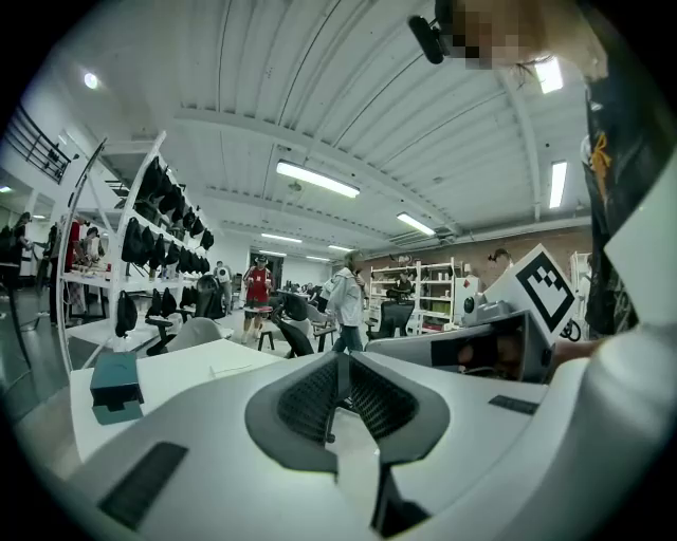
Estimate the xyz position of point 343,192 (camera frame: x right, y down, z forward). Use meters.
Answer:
(0.020, -1.194, 2.235)

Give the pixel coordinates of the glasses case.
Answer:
[114, 386]

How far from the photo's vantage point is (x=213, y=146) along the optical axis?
154.8 cm

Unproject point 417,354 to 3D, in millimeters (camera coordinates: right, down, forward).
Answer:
(58, 63, 109)

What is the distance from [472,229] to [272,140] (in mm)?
4683

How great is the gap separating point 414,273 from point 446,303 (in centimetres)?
122.3

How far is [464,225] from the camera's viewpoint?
3486 mm

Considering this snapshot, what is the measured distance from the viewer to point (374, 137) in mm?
1590

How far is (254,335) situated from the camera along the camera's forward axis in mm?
2738

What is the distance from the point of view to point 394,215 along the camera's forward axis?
138.87 inches

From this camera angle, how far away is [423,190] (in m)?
2.502

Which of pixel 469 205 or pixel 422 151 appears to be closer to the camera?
pixel 422 151

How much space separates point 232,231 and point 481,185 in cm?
597.1

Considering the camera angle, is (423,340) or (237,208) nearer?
(423,340)

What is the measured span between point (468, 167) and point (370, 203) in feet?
6.206

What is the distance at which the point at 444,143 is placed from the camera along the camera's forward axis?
144.7 centimetres

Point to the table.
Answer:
(202,366)

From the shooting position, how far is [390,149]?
5.703 ft

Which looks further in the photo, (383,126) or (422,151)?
(422,151)
